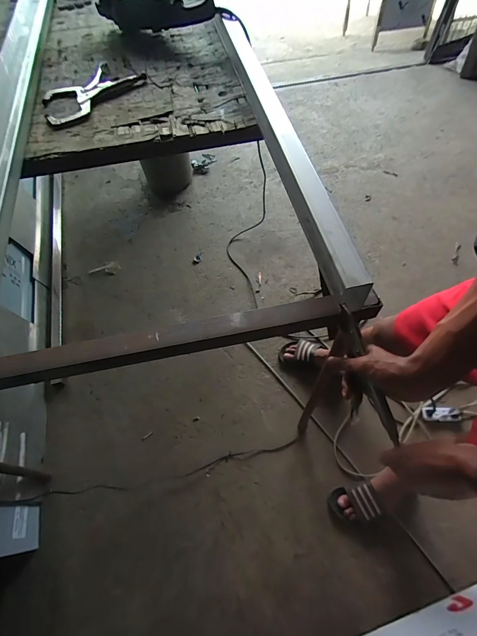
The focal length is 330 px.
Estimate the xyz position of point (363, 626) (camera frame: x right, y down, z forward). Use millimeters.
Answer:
(334, 825, 870)

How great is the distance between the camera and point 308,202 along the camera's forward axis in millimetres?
494

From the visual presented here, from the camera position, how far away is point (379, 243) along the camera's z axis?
161.7 centimetres

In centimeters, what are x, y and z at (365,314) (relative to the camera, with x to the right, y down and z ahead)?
(20.0, -0.5, 51.3)

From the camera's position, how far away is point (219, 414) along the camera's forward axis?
1220mm

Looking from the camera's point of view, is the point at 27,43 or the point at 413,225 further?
the point at 413,225

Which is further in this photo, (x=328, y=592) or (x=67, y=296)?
(x=67, y=296)

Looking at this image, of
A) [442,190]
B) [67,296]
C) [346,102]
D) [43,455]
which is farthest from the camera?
[346,102]

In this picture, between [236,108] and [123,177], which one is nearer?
[236,108]

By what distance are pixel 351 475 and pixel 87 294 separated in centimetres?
128.6

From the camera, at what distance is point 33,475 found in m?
1.05

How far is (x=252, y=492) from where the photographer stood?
3.587ft

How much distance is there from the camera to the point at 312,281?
149.3 cm

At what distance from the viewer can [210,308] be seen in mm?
1450

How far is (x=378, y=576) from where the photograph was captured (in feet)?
3.08

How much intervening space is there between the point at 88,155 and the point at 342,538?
1276 mm

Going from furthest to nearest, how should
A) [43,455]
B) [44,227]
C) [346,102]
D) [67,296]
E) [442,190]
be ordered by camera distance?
[346,102] > [442,190] > [44,227] > [67,296] > [43,455]

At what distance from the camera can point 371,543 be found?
1007 mm

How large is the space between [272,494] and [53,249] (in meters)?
1.49

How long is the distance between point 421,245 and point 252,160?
1053 millimetres

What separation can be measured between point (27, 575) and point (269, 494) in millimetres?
762

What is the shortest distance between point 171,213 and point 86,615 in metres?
1.62

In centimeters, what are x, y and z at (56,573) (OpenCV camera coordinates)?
(-54.0, 75.6, 96.3)
